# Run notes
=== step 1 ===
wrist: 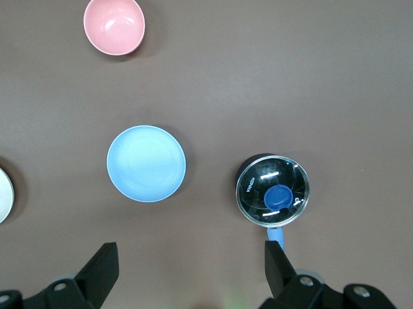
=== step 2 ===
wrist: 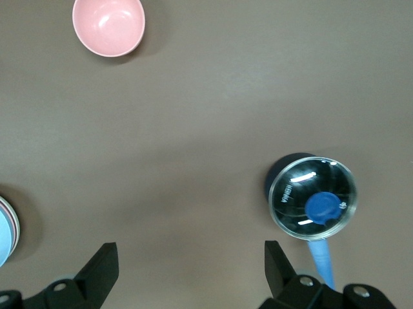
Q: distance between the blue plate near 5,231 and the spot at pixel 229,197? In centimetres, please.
around 50.2 cm
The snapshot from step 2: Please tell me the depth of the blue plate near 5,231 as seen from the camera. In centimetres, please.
around 54.8 cm
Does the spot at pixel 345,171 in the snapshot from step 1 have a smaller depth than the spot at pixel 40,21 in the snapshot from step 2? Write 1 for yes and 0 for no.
0
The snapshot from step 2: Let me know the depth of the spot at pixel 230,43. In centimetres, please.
around 51.8 cm
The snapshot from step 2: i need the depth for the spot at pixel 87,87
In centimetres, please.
around 54.1 cm
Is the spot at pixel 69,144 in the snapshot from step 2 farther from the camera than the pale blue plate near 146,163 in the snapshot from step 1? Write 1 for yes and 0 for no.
0
